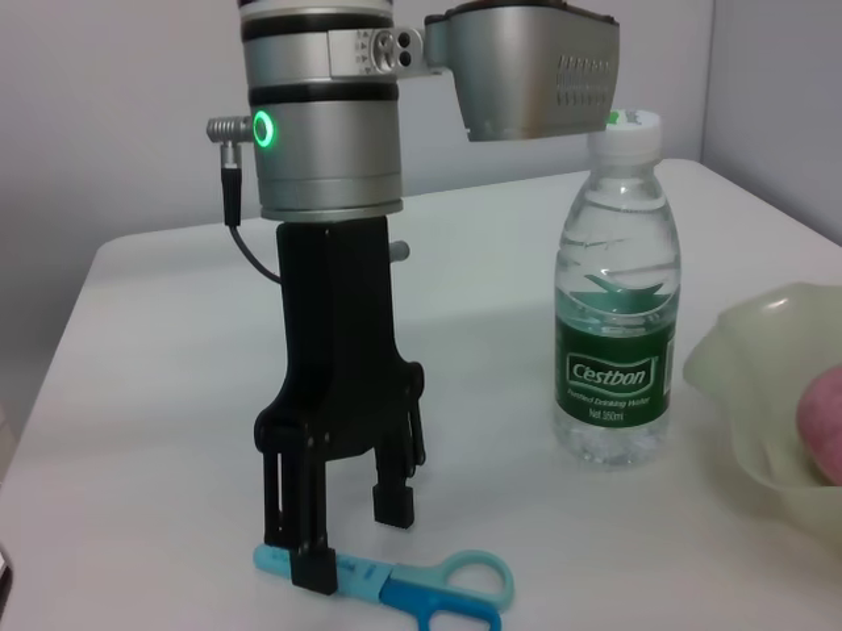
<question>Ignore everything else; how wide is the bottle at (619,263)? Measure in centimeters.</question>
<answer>about 5.7 cm</answer>
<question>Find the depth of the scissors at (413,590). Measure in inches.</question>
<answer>about 13.7 in</answer>
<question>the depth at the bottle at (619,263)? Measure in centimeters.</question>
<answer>about 36.6 cm</answer>
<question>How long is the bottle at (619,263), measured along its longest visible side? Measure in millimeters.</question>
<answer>about 178 mm</answer>
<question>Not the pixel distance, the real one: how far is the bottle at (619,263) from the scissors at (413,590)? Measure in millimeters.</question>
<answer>about 172 mm</answer>
